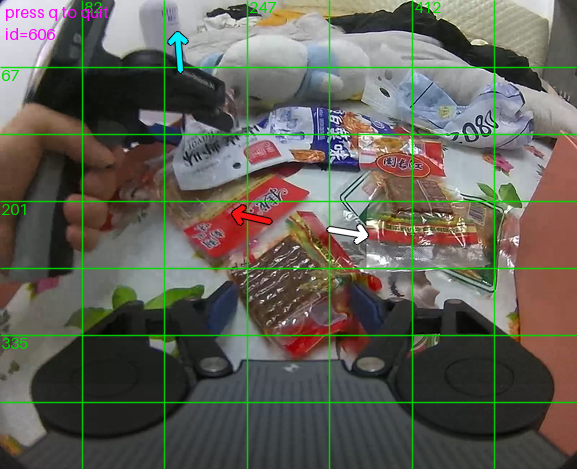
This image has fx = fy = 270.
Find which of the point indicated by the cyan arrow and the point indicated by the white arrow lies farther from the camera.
The point indicated by the cyan arrow.
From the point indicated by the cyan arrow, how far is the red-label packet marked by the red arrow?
29.6 cm.
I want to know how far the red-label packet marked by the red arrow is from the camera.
21.9 cm.
